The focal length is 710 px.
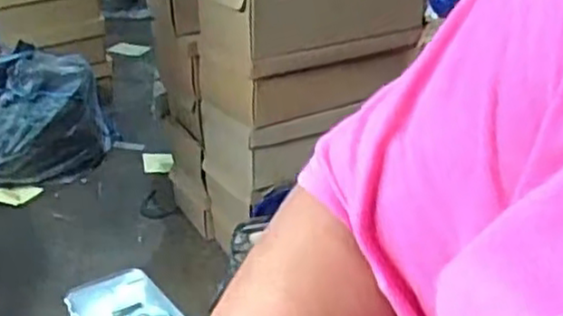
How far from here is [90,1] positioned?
5.832ft

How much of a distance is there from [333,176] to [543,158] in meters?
0.12

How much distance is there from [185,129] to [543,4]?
1146mm

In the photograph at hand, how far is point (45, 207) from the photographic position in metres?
1.42

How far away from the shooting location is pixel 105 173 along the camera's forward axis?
5.154 feet

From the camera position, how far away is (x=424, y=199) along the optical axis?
10.92 inches

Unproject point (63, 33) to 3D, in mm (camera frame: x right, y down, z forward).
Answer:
(-559, -322, 1768)

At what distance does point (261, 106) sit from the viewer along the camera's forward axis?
108.6cm

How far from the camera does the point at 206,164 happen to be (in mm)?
1255

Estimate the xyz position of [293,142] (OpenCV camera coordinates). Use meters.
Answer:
(0.014, -0.023, 1.130)

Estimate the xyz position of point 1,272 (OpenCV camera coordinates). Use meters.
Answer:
(-0.505, 0.206, 1.208)

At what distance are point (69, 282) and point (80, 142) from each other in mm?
414

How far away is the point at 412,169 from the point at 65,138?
1346mm

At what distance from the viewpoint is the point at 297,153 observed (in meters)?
1.14

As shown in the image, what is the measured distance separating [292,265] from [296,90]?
816mm

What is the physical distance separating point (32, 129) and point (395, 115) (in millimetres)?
1278

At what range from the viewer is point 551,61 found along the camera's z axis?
21.7 centimetres

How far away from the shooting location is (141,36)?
2.57m
